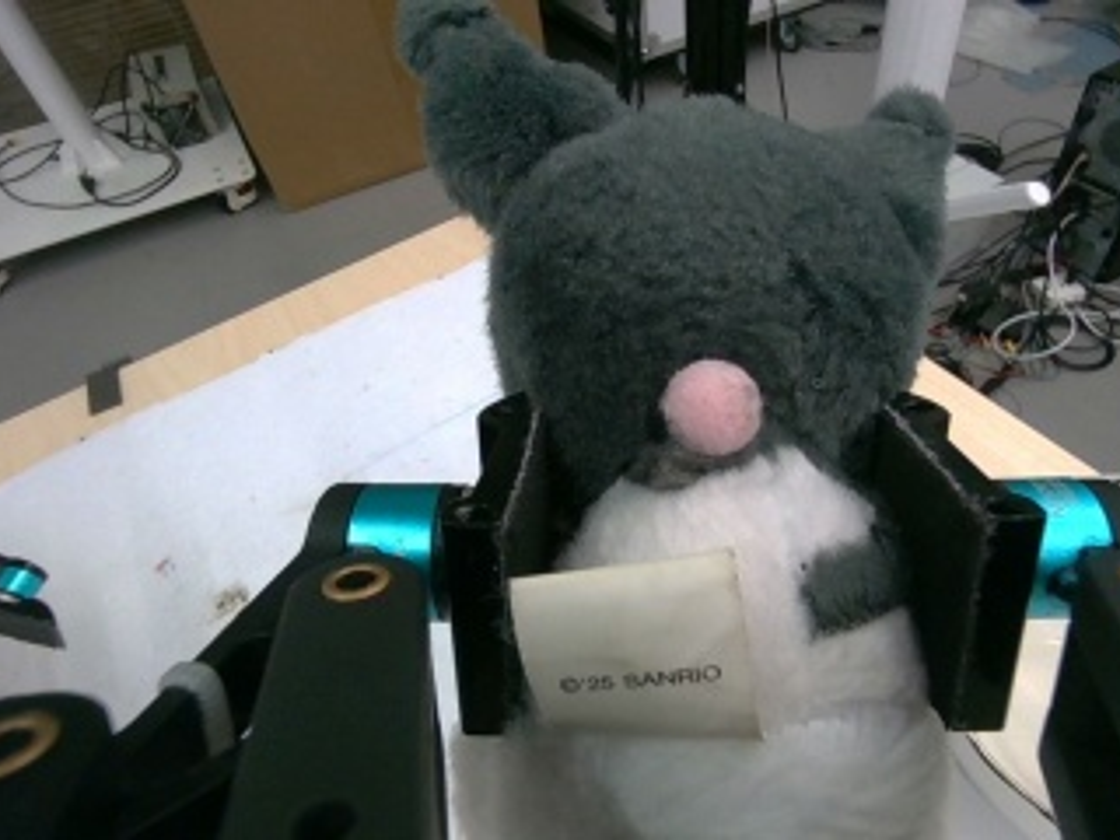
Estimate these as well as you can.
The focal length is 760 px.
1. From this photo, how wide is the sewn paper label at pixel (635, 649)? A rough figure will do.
0.02 meters.
